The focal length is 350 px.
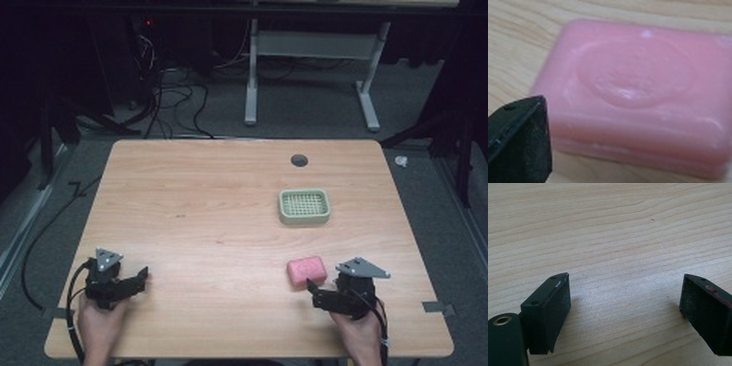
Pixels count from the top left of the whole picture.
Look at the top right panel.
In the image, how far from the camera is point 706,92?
0.125 metres

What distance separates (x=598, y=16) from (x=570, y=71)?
0.189ft

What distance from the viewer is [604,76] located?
0.137m

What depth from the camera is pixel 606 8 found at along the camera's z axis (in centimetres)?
19.1

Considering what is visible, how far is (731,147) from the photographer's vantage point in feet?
0.385

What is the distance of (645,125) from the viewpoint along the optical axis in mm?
124

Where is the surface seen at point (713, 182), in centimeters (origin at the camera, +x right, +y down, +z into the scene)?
(4.0, 3.5, 12.9)

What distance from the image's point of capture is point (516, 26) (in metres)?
0.195

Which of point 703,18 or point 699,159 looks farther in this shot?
point 703,18

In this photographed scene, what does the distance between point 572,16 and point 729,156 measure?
0.115 meters

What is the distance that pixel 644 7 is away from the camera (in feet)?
0.613

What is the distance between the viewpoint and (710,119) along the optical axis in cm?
12.0

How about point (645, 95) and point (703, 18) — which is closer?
point (645, 95)

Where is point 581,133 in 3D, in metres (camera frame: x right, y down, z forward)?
(-0.010, 0.016, 0.130)

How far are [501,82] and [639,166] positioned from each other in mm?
80

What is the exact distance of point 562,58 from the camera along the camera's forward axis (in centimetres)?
14.6

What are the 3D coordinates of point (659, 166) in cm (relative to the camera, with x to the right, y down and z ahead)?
(1.9, 2.9, 13.2)

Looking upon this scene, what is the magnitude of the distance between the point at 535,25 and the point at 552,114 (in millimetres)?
76
